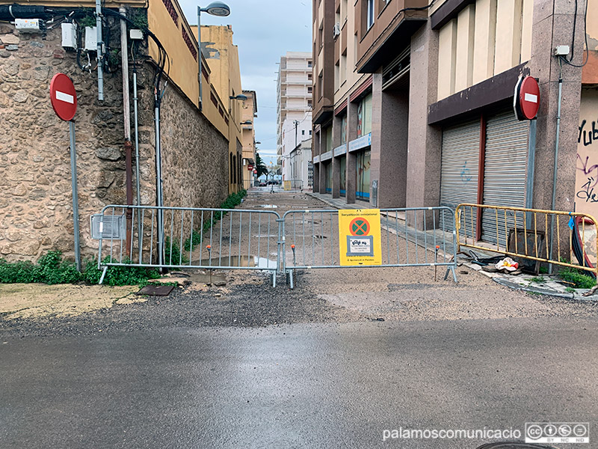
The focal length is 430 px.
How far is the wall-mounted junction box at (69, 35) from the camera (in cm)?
653.5
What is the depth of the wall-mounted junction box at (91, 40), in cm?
650.0
